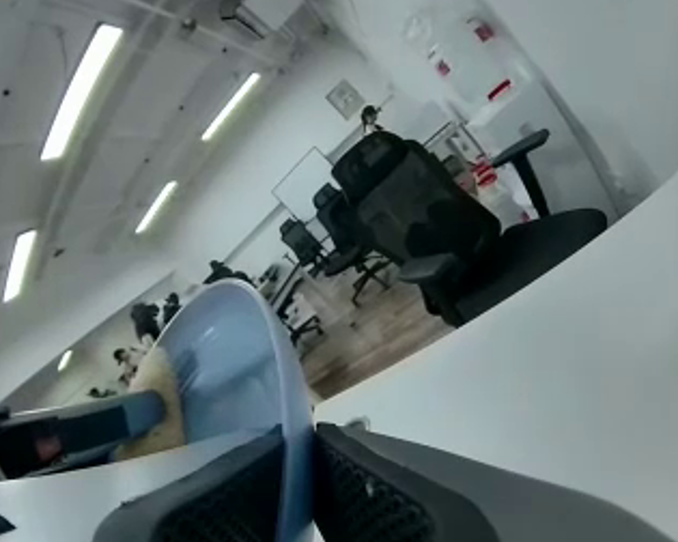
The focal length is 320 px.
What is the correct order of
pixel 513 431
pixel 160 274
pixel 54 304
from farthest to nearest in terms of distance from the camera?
pixel 160 274 → pixel 54 304 → pixel 513 431

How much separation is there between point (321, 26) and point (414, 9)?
165.89 inches

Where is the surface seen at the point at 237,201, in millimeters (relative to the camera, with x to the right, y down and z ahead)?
(-1612, -1132, 5006)

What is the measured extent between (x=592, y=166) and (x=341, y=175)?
3.141ft

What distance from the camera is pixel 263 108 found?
180.58 inches

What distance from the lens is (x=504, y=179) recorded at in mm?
1490

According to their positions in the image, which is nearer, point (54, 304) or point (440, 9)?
point (440, 9)

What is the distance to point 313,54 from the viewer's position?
4388 mm

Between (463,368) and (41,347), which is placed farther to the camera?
(41,347)

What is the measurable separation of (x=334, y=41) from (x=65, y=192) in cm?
432.0

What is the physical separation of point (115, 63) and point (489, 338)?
3.637 metres

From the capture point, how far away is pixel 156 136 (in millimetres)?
4047

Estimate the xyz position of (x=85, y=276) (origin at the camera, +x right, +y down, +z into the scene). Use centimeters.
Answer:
(-408.9, 8.9, 437.3)

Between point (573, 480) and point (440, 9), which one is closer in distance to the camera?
point (573, 480)

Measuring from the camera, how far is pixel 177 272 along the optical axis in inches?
207.70

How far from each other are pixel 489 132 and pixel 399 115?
398.2 centimetres

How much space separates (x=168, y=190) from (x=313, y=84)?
9.143ft

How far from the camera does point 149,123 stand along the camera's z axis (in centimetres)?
367.6

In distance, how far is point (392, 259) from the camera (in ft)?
3.836

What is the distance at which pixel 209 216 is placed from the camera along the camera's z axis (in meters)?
5.053

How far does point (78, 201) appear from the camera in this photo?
361.6 centimetres

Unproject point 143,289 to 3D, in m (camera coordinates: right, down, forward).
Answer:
(-3.231, 0.308, 4.828)

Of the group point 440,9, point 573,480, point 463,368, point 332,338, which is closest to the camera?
point 573,480
